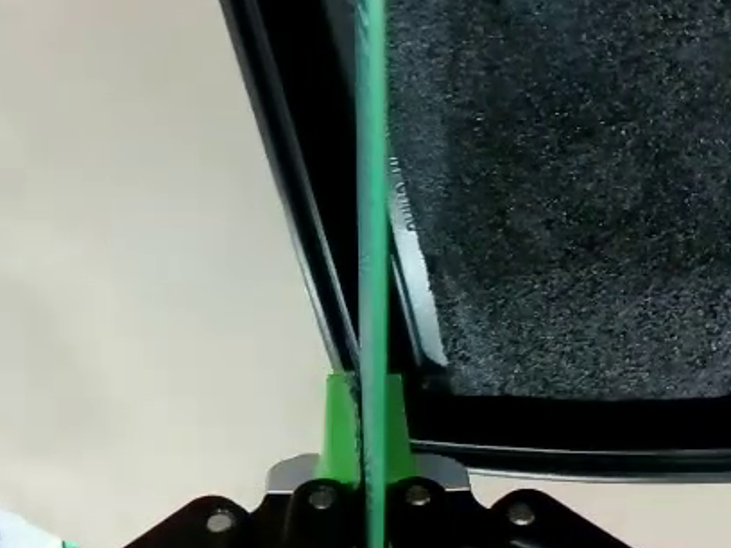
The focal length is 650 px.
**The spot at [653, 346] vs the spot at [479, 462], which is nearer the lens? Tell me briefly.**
The spot at [653, 346], I think.

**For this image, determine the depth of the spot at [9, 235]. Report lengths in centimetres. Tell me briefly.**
29.5 centimeters from the camera.

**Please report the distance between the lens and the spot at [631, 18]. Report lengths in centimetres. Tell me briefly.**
About 13.0 centimeters.

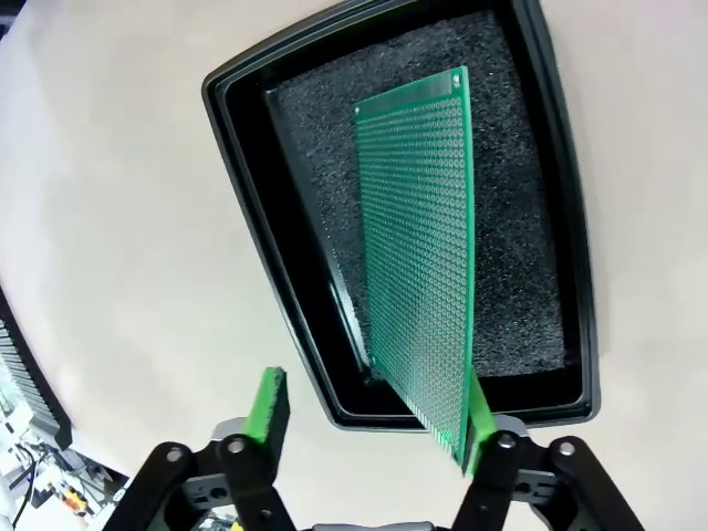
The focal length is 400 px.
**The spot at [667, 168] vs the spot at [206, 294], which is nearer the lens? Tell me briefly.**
The spot at [667, 168], I think.

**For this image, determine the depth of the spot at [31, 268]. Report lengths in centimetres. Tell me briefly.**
35.5 centimeters from the camera.

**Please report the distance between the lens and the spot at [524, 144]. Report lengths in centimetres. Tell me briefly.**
About 13.3 centimeters.

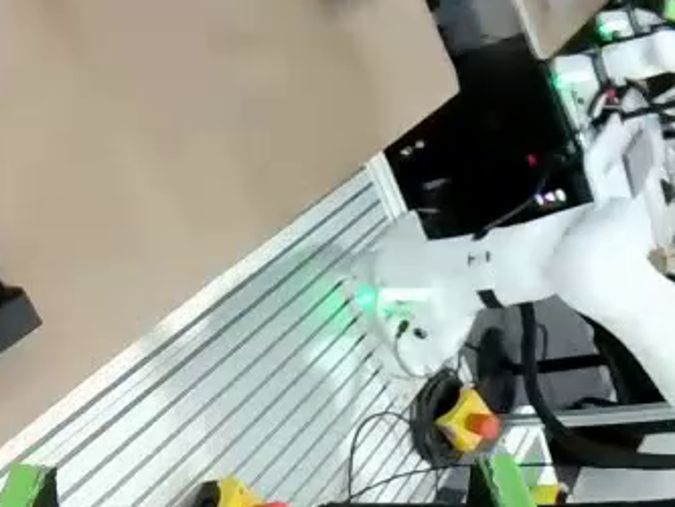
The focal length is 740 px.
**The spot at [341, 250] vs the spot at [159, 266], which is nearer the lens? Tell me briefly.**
The spot at [159, 266], I think.

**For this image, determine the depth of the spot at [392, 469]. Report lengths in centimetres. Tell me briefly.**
108.2 centimeters from the camera.

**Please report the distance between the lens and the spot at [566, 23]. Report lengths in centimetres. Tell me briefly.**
About 215.5 centimeters.

